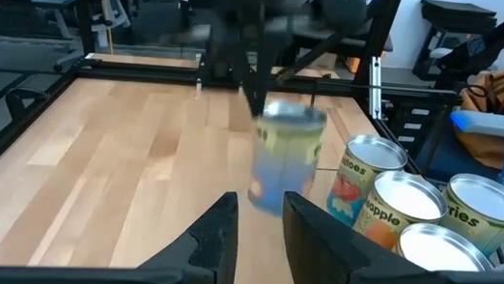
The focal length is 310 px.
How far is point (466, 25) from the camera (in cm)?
283.0
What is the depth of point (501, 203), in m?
0.32
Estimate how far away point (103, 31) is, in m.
2.52
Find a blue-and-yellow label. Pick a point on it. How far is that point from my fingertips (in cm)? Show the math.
Where the fingertips would meet: at (258, 203), depth ≈ 11.0 cm
Blue-and-yellow label: at (286, 157), depth ≈ 29.3 cm
Forward = object depth - fingertip depth = 29.3 - 11.0 = 18.3 cm
Right of the fingertips ≈ 4.3 cm
Down from the fingertips ≈ -1.1 cm
Total distance = √(forward² + right² + down²) = √(18.3² + 4.3² + (-1.1)²) = 18.8 cm
